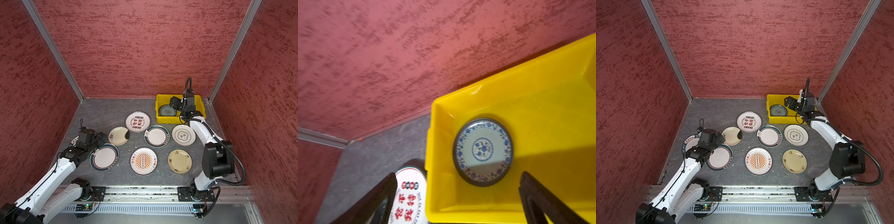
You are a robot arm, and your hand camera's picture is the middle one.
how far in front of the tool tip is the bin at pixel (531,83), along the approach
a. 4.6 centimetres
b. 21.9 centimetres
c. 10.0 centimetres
b.
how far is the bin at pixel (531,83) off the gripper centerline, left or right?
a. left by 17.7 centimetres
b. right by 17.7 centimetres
b.
